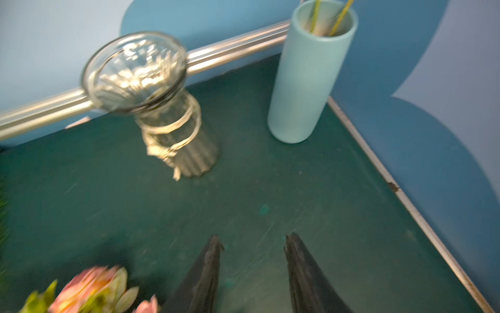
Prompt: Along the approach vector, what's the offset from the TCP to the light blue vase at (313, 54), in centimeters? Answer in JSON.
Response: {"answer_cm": 16.3}

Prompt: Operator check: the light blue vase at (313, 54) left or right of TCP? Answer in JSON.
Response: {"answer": "right"}

